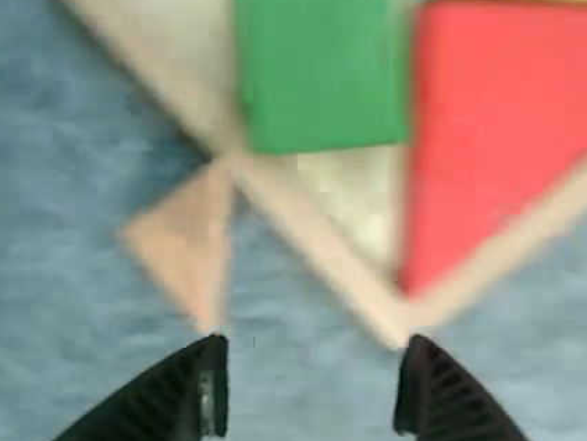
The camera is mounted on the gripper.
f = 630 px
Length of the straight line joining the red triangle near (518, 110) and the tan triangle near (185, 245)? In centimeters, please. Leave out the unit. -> 8.2
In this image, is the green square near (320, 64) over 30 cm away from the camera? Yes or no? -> No.
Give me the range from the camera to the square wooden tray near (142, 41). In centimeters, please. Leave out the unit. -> 13.7
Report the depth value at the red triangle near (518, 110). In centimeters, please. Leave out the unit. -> 14.1
